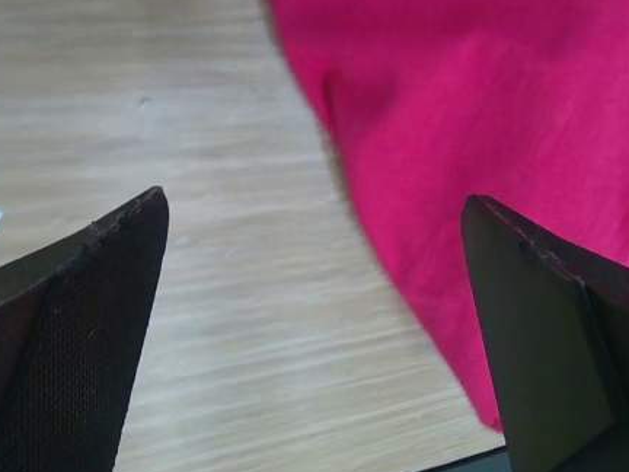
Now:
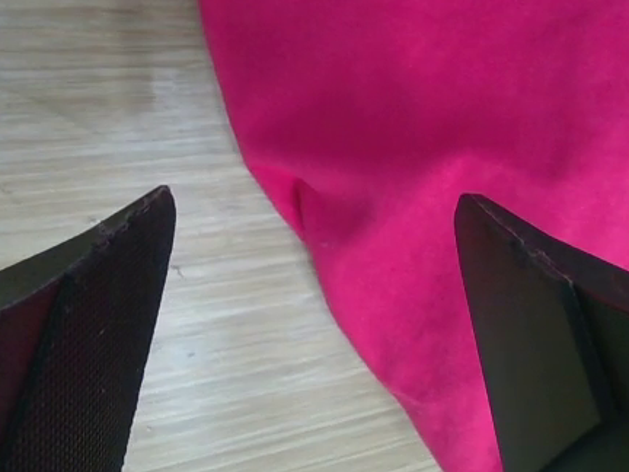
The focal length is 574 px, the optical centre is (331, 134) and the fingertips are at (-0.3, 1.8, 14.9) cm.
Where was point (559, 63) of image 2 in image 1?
out of view
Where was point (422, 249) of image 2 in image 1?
[441, 137]
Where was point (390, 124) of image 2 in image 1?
[411, 11]
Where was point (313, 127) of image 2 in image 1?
[344, 15]
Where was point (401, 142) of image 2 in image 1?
[420, 27]
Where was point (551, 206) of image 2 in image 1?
[553, 78]
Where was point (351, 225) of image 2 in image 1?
[377, 105]
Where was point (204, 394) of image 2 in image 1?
[233, 296]
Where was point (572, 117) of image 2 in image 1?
out of view
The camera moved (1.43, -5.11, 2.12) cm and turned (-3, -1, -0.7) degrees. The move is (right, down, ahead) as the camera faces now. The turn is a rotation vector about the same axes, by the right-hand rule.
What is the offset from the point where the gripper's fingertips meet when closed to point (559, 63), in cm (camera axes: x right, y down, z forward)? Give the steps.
Same point in image 1: out of view, so can't triangulate
Estimated depth ≈ 17.5 cm
Right of the camera = (x - centre x) * depth / focal length = (559 - 331) * 17.5 / 574 = 7.0 cm
Down from the camera = (y - centre y) * depth / focal length = (63 - 134) * 17.5 / 574 = -2.2 cm
From the fingertips = (right, down, depth) - fingertips = (7.0, -2.2, 17.5) - (-0.3, 1.8, 14.9) = (7.3, -4.0, 2.6) cm
Between the fingers? no
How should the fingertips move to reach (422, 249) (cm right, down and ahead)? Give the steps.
Same point in image 1: (441, 137)
Lens distortion: small
Without the rotation = (441, 137) rotated by (3, 1, 0.7) degrees = (452, 108)
Shift in y = 108 - 249 = -141 px
Pixels from centre = 108 - 134 = -26 px
Depth = (focal length * move down - pixels from centre * move ahead) / shift = (574 * (-5.11) - (-26) * 2.12) / (-141) = (-2933.14 - (-55.12)) / (-141) = -2878.02 / (-141) = 20.4 cm
Right of the camera = (x - centre x) * depth / focal length = (422 - 331) * 20.4 / 574 = 3.2 cm
Down from the camera = (y - centre y) * depth / focal length = (249 - 134) * 20.4 / 574 = 4.1 cm
From the fingertips = (right, down, depth) - fingertips = (3.2, 4.1, 20.4) - (-0.3, 1.8, 14.9) = (3.5, 2.3, 5.5) cm
Between the fingers? no
